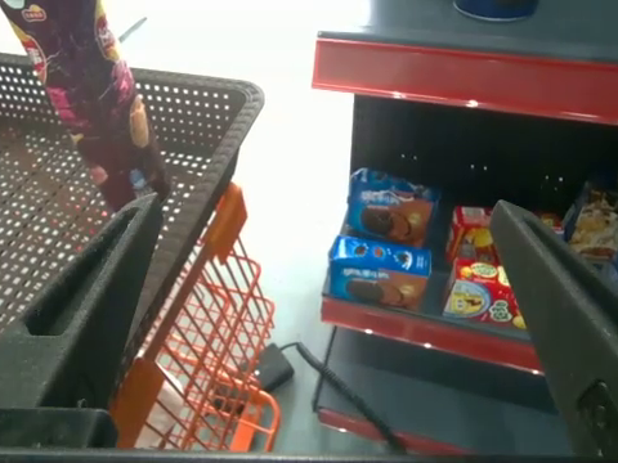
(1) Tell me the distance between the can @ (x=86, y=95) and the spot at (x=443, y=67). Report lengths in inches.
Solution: 10.3in
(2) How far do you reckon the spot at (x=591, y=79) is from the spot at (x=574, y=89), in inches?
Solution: 0.4in
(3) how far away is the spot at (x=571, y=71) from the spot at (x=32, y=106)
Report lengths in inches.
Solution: 20.9in
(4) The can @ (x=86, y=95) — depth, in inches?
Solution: 11.5in
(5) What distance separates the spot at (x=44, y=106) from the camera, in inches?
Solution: 18.5in
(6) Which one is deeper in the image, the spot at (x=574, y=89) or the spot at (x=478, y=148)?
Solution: the spot at (x=478, y=148)
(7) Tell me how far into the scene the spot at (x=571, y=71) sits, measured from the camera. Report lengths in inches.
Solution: 12.0in
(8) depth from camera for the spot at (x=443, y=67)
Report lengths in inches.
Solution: 12.6in
